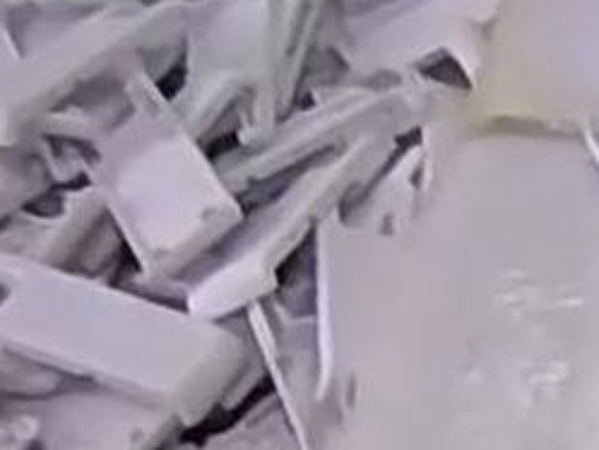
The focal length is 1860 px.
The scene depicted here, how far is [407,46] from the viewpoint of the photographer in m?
0.754

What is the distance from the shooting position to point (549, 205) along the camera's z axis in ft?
2.037

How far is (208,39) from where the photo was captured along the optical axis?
2.537 ft

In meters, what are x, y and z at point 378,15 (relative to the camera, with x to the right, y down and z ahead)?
(0.033, -0.087, 0.785)

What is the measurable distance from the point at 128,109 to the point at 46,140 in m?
0.032

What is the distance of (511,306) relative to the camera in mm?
581

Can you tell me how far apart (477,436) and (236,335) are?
0.389ft

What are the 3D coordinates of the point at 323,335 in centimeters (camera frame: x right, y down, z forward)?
(0.8, 3.6, 61.1)

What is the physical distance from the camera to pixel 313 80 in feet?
2.511

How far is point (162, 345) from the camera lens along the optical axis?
617 mm

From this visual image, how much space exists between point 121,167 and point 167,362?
99 millimetres

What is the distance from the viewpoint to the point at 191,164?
2.167 ft

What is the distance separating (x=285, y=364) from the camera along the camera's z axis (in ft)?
2.001

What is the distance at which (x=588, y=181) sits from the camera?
0.624 meters

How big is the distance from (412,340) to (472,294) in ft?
0.095

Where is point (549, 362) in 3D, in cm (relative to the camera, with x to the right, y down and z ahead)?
(7.5, 4.1, 55.4)
